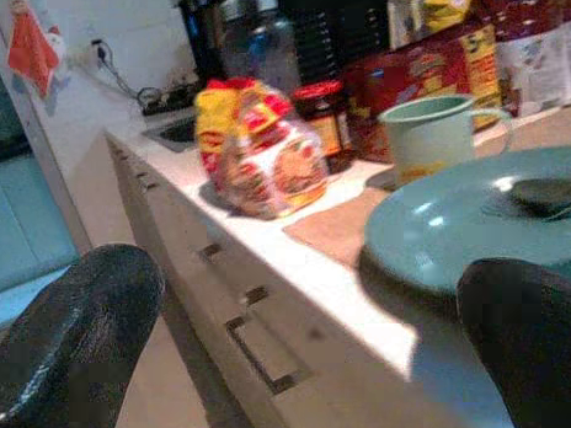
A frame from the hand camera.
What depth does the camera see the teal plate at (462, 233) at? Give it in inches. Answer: 15.0 inches
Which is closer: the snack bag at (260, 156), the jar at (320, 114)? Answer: the snack bag
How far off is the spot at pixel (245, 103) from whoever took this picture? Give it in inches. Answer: 20.4 inches
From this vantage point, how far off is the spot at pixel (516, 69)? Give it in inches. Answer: 24.7 inches
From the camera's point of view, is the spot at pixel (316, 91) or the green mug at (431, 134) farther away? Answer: the spot at pixel (316, 91)
